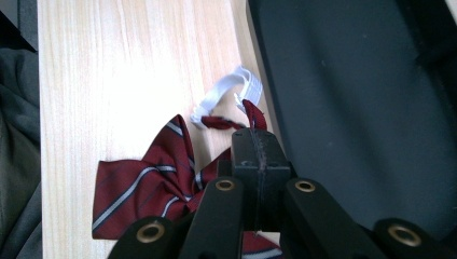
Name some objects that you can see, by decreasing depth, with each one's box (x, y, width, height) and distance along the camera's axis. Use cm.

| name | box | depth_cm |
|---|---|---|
| dark gray cloth | [0, 49, 42, 209] | 28.9 |
| red striped bow tie | [92, 100, 189, 158] | 18.1 |

